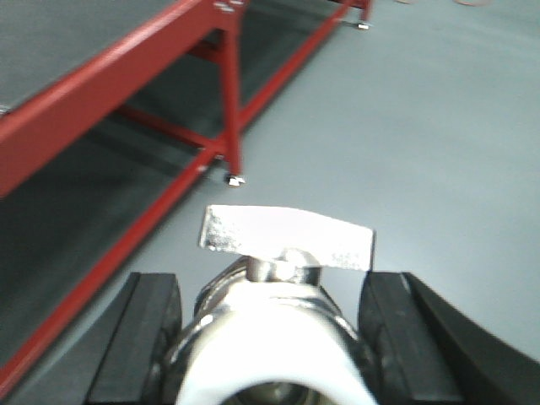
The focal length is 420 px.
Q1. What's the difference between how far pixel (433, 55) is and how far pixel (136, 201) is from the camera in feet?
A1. 2.2 ft

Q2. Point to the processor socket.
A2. can't see any processor socket

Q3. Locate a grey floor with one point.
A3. (406, 126)

